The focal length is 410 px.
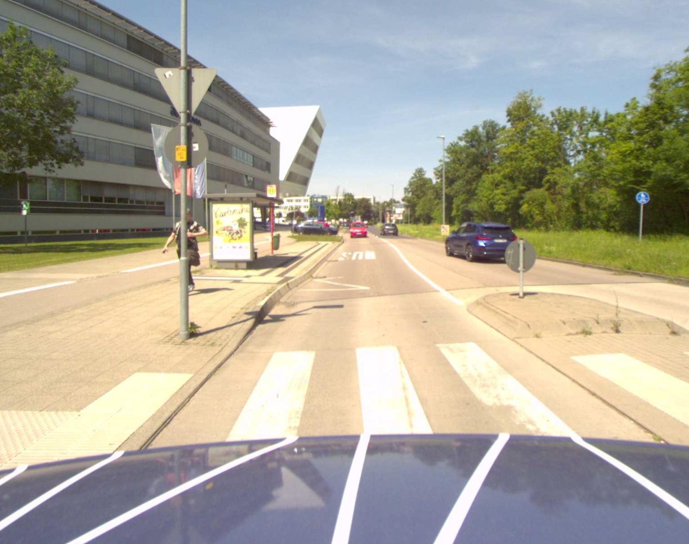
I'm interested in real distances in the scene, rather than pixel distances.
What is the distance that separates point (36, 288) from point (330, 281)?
24.0 ft

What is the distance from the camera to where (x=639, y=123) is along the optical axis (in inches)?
858

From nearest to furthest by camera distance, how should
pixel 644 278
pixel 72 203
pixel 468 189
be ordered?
pixel 644 278 → pixel 72 203 → pixel 468 189

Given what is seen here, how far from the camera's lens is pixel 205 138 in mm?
44599

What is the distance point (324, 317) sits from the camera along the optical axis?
790 centimetres

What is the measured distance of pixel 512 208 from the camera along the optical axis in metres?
43.3

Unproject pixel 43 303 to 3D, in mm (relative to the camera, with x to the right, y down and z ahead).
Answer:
(-5780, 564, 8394)

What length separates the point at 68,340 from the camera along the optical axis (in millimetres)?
6069

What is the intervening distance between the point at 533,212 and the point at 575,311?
3788 cm

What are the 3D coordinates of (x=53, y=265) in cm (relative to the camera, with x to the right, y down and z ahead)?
(-982, -30, 1461)

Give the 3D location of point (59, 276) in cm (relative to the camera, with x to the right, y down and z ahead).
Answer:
(-805, 7, 1226)

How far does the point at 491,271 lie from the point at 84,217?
3147 centimetres

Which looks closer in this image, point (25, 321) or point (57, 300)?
point (25, 321)

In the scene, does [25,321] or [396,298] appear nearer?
[25,321]

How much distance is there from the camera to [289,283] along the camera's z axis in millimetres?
11401

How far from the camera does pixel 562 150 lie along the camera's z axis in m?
40.2

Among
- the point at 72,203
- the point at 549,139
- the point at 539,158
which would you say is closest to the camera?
the point at 72,203

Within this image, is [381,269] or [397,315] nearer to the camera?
[397,315]

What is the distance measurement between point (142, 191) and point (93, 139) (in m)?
6.35

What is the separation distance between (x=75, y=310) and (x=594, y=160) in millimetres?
34657

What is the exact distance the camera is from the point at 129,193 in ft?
118

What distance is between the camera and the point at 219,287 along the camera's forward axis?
10.4 m

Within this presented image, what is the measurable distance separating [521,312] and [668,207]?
2874 cm
